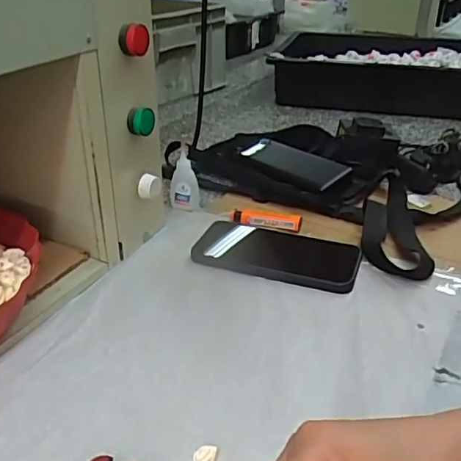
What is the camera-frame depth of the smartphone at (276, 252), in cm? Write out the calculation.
Opposite edges: (197, 239), (357, 272)
Actual span across the view ~ 16.7 cm
Apparent span = sqrt((357 - 197)**2 + (272 - 239)**2) = 163 px
Focal length ~ 530 px
Distance from the camera = focal length * actual span / apparent span = 530 * 16.7 / 163 = 54.3 cm
